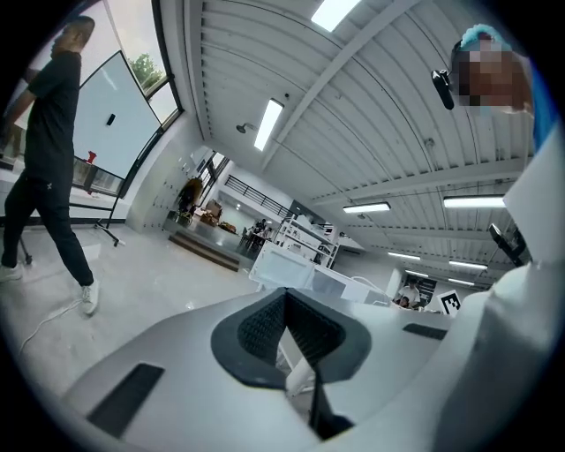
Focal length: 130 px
the table at (304,270) z-depth:
0.8 m
camera distance the point at (269,167) minus the point at (383,127):
2.3 m
farther from lens, the point at (177,143) or the point at (315,255):
the point at (315,255)
the point at (161,192) depth estimate:
2.0 m
the point at (288,139) depth (from camera):
2.3 m
